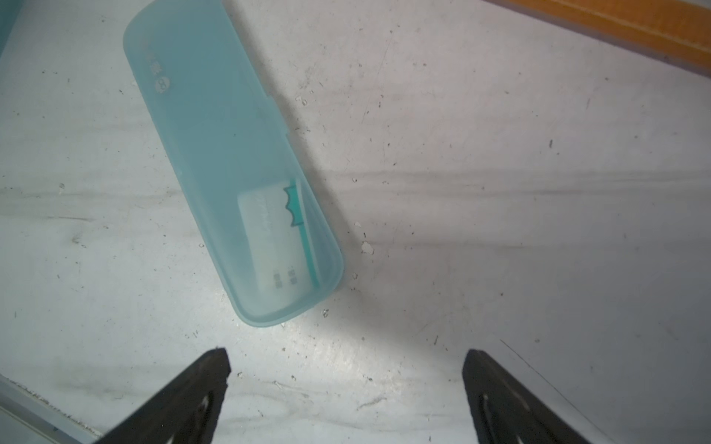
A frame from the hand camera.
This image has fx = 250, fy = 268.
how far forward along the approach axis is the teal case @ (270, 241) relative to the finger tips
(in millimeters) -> About 76 mm.
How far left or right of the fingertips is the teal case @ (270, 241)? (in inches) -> Best guess: 2.0 in to the left.
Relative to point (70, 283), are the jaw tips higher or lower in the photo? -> In the photo, the jaw tips appear lower than point (70, 283).
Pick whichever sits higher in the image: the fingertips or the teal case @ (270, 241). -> The teal case @ (270, 241) is higher in the image.
